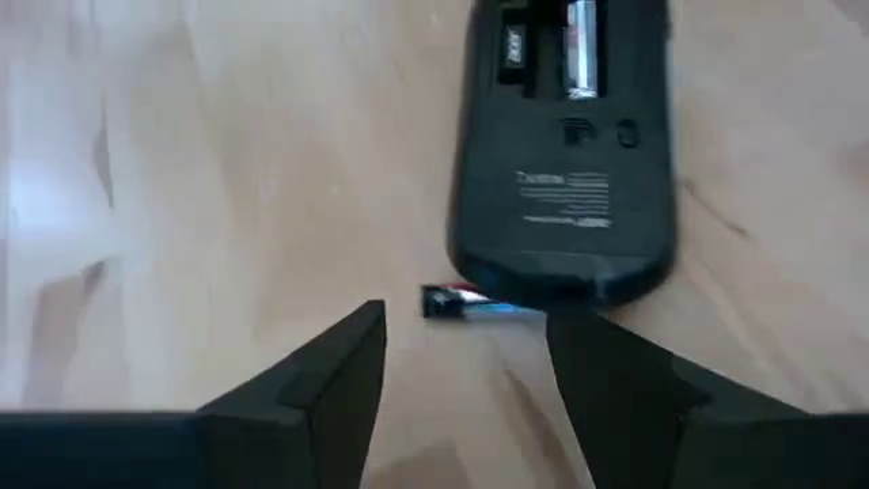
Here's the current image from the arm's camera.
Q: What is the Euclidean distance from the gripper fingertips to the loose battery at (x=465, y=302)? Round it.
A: About 2 centimeters straight-line.
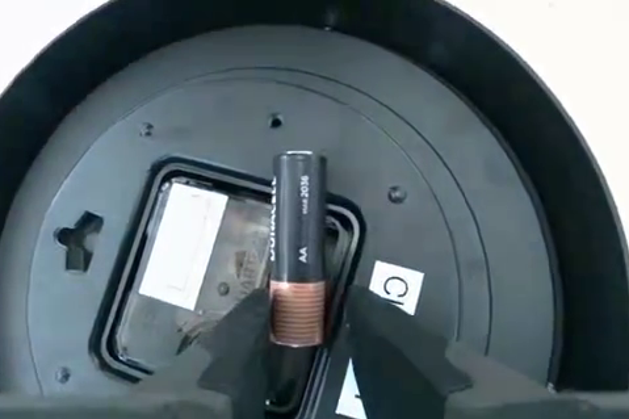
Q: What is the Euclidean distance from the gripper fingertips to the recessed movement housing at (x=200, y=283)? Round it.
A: About 4 centimeters straight-line.
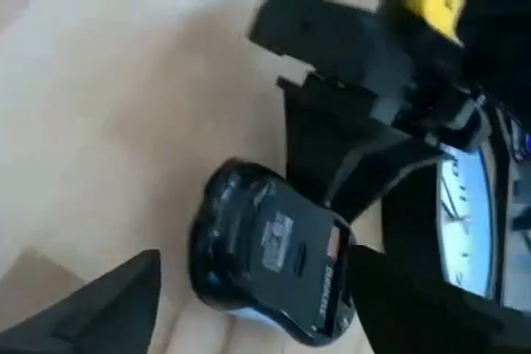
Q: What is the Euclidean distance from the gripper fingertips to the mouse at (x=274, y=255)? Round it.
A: About 4 centimeters straight-line.
